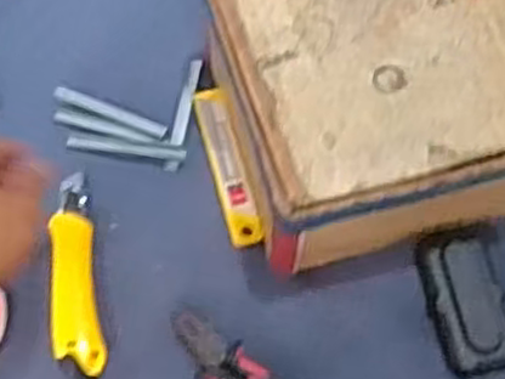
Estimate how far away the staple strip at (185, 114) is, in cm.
70.2
